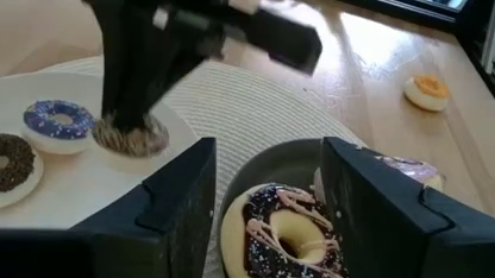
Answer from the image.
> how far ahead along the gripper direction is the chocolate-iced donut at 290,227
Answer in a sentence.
Measured along the approach axis, the fingertips are short of the chocolate-iced donut at 290,227 by 84 millimetres.
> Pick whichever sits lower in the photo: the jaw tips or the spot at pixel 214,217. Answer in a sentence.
In the photo, the spot at pixel 214,217 appears lower than the jaw tips.
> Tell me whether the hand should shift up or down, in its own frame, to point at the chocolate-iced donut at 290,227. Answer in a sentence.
In the gripper frame, pointing straight at the chocolate-iced donut at 290,227 requires the gripper to move down.
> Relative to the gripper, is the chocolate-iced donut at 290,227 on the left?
no
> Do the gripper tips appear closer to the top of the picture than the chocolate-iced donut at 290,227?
Yes.
